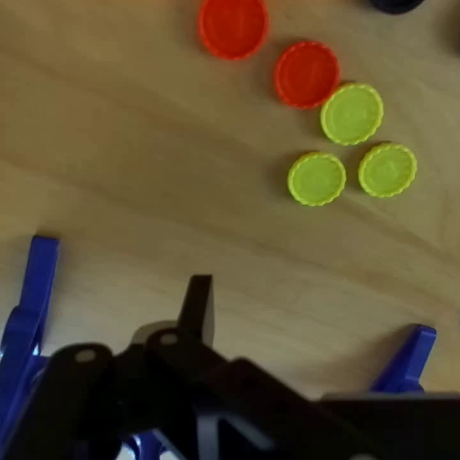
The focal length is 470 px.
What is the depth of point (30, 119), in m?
0.234
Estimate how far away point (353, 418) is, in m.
0.090
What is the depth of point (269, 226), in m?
0.281
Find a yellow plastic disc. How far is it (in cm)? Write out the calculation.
Location: (354, 106)
Endpoints: (329, 138), (376, 91)
Apparent size = sqrt((376 - 329)^2 + (138 - 91)^2) = 66 px
Actual size: about 3.2 cm
Distance = focal length * actual size / apparent size = 470 * 3.2 / 66 = 22.8 cm
